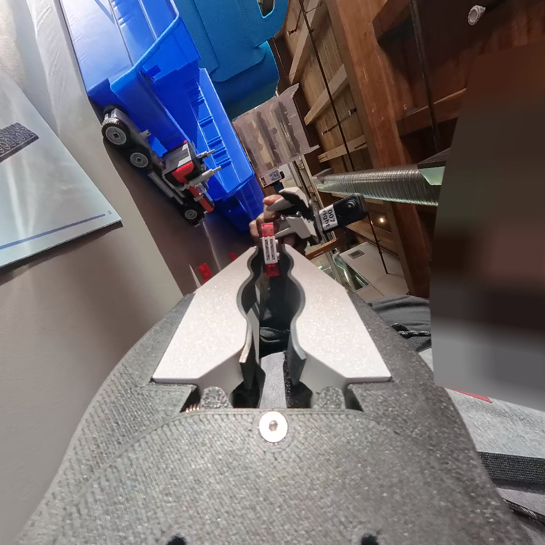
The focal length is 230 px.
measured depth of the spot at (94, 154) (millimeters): 173
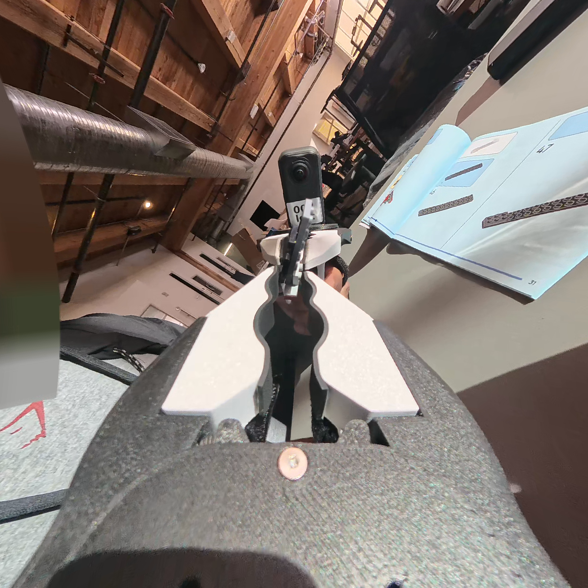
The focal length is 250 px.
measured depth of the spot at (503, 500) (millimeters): 49
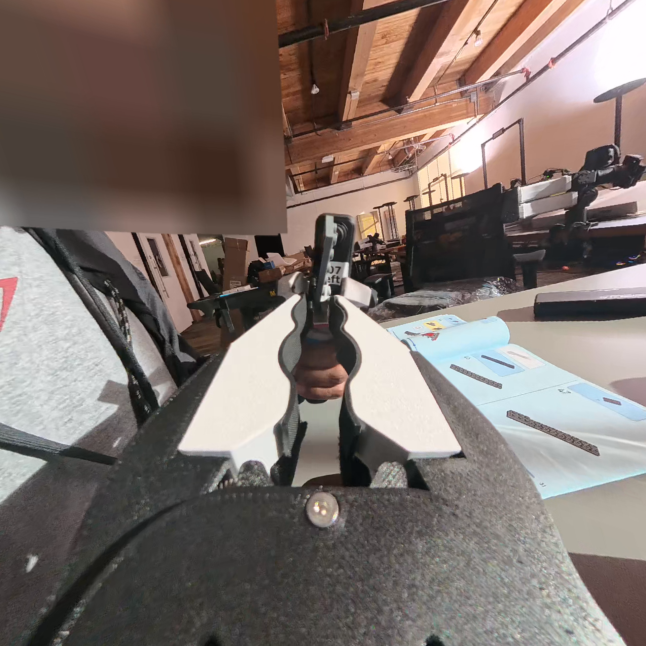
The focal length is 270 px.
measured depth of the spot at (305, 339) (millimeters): 253
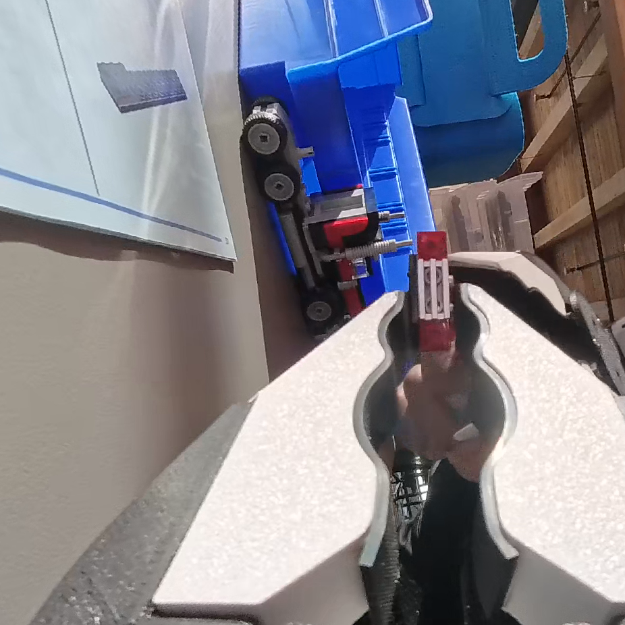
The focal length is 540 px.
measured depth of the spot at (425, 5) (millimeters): 282
